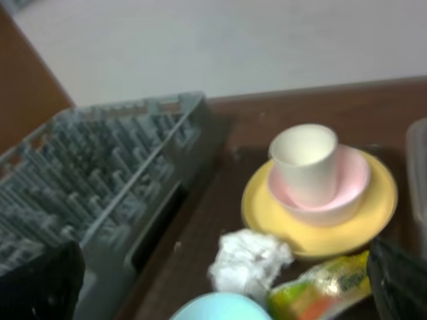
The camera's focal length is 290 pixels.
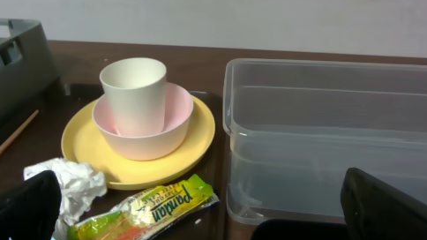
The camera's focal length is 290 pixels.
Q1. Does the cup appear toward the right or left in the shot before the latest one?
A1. right

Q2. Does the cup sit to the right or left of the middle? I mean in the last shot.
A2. left

